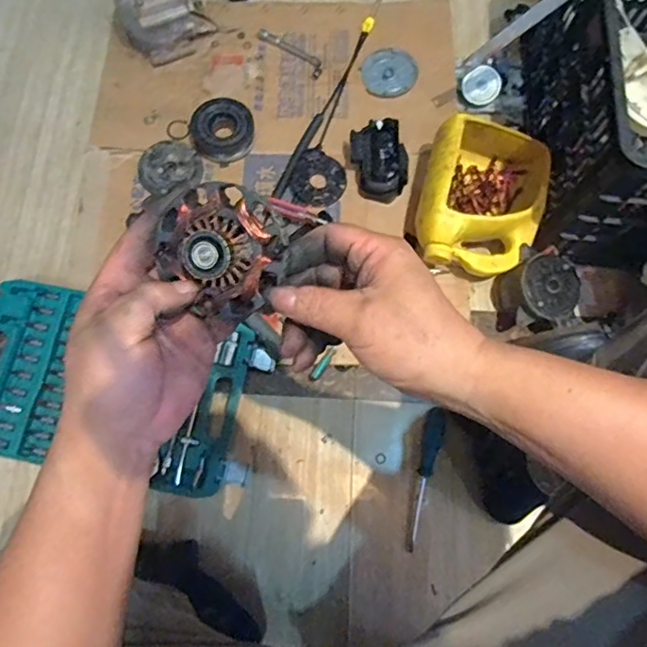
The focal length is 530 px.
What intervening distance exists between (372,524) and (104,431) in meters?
0.56

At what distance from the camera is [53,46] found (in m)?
1.03

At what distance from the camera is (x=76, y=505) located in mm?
275

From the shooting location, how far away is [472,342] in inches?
11.41

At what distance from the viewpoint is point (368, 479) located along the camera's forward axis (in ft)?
2.52

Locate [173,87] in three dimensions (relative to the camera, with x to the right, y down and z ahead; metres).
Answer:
(-0.274, -0.430, 0.969)

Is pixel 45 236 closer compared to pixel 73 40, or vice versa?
pixel 45 236

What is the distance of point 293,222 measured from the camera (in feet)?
2.85

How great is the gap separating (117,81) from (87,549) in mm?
934

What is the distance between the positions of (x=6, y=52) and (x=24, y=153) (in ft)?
0.78

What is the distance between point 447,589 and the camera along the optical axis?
717 millimetres

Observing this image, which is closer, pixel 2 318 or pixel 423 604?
pixel 423 604

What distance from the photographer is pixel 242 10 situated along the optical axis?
3.330 feet

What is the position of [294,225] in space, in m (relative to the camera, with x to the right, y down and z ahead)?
(-0.047, -0.161, 0.878)

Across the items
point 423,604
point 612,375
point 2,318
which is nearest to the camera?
point 612,375

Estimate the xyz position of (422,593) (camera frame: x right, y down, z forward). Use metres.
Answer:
(0.132, 0.363, 0.716)

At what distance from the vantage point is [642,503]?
11.16 inches

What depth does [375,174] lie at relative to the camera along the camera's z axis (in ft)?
2.76

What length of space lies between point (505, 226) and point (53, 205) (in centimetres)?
74.0

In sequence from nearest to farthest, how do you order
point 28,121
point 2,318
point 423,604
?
point 423,604
point 2,318
point 28,121

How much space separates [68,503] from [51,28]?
108.9cm

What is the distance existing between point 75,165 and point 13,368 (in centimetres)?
36.6

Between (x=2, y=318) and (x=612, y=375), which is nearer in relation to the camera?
(x=612, y=375)
